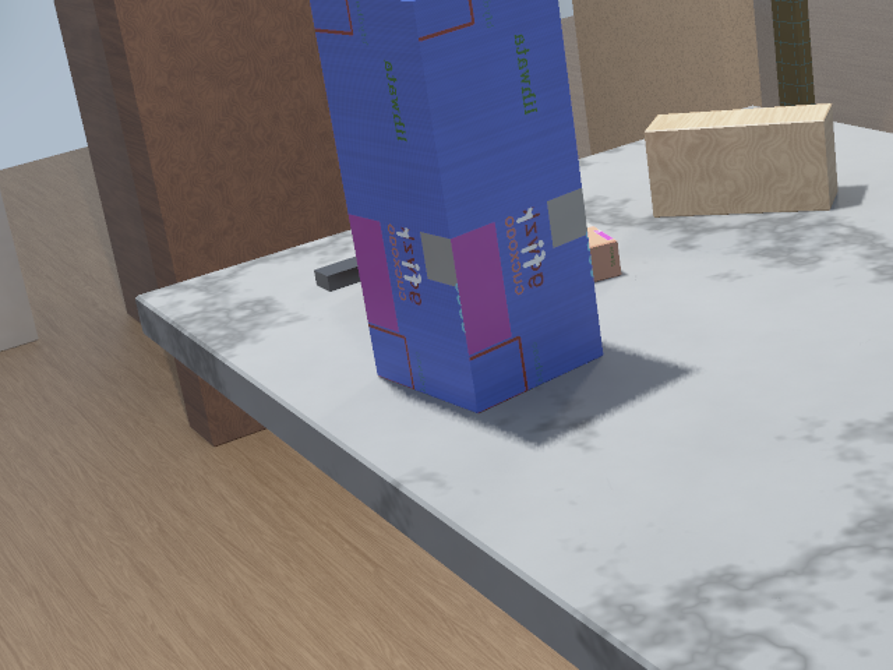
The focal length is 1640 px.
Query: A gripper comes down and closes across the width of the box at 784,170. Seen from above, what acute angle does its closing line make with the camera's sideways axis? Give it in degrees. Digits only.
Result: 67
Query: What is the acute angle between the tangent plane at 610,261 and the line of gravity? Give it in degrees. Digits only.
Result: 0
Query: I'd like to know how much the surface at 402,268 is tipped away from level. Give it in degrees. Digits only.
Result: 90
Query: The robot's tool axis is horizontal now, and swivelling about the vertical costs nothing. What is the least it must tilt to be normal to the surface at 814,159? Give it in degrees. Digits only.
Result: 0
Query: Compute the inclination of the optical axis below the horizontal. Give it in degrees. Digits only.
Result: 21
